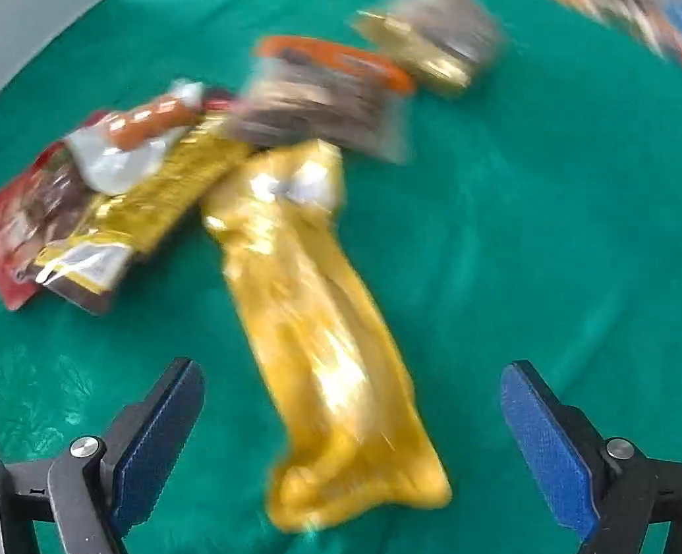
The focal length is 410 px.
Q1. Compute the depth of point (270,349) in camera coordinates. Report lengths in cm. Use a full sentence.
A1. The z-distance from the camera to point (270,349) is 14.1 centimeters.

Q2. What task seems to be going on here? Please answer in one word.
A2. Grasping

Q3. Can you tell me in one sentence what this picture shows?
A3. A two-fingered gripper is held open over a shiny gold packet on a green cloth, with several other packets lying behind it.

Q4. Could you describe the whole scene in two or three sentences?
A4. A shiny gold packet lies on a green surface between two open gripper fingers with blue pads. Behind it and to the left are several other packets, including a red one, another gold one and a clear one with an orange top. The view is a little blurry, and more items are partly visible in the top right corner.

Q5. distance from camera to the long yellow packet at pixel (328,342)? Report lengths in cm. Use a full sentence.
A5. The long yellow packet at pixel (328,342) appears at a camera distance of 13.8 centimeters.

